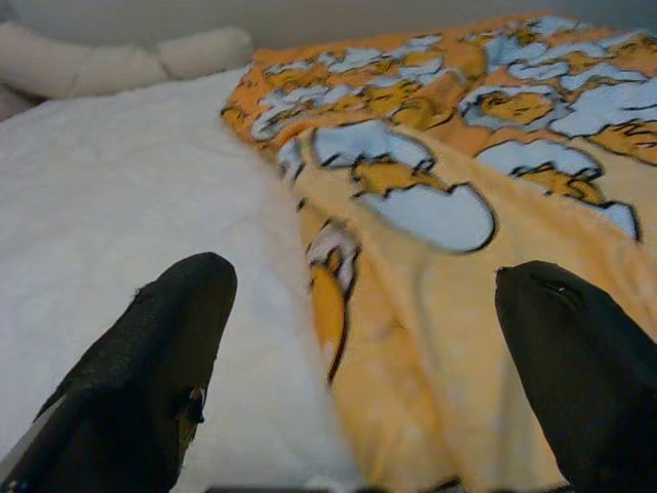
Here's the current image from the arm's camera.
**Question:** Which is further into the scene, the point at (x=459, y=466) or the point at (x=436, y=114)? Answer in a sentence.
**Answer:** Comparing the point at (x=459, y=466) with the point at (x=436, y=114), the object at greater depth is the point at (x=436, y=114).

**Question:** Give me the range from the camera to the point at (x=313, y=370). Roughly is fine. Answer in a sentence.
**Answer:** From the viewpoint of this photo, the point at (x=313, y=370) is 323 millimeters away.

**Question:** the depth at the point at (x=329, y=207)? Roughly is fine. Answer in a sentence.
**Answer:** As far as I can tell, the point at (x=329, y=207) is 374 millimeters from the camera.

